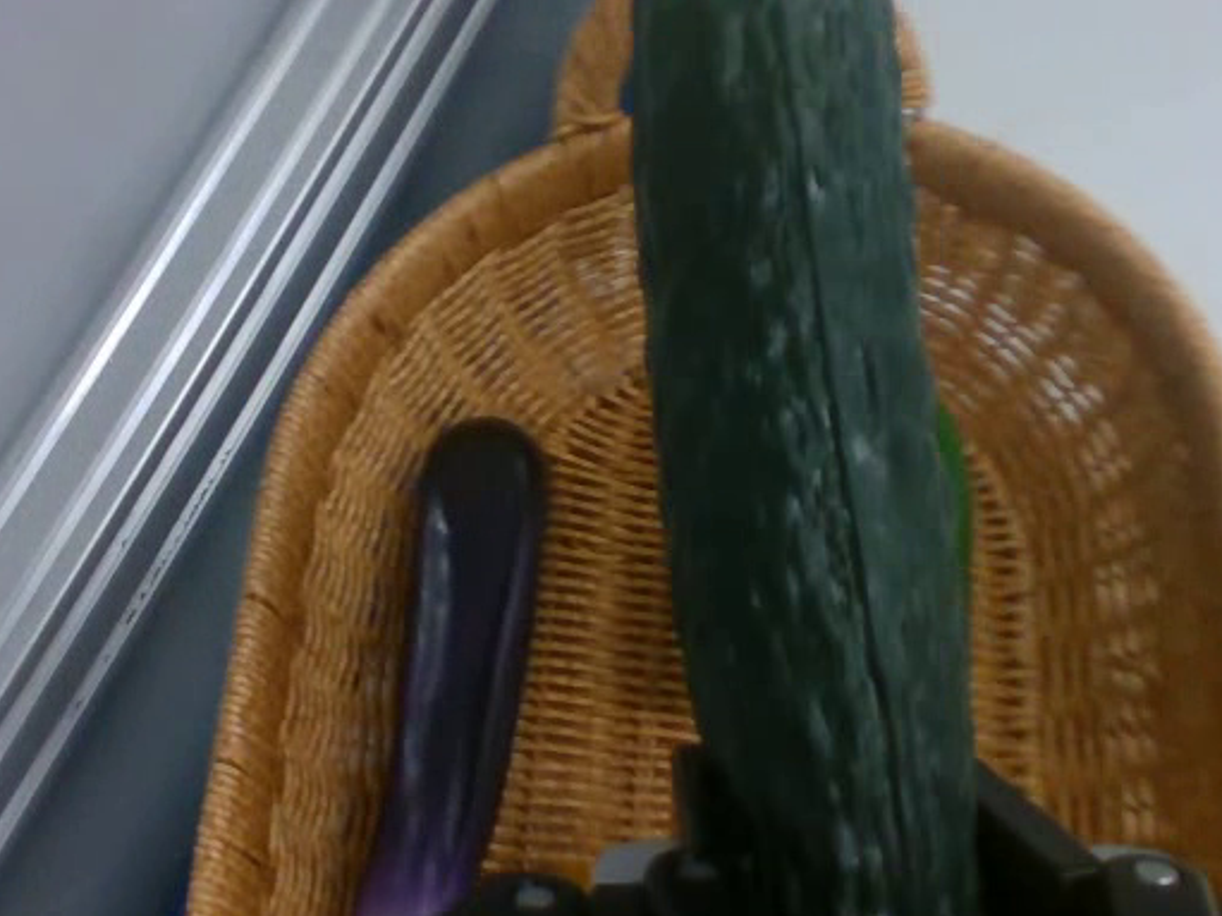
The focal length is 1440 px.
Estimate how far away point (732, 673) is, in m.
0.144
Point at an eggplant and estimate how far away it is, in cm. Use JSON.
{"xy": [481, 481], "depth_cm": 42.2}
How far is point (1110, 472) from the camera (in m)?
0.392
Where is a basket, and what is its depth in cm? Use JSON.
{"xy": [1129, 699], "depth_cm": 37.9}
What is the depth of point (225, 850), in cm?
37.0
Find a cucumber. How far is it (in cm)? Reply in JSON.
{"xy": [804, 493], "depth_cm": 14.0}
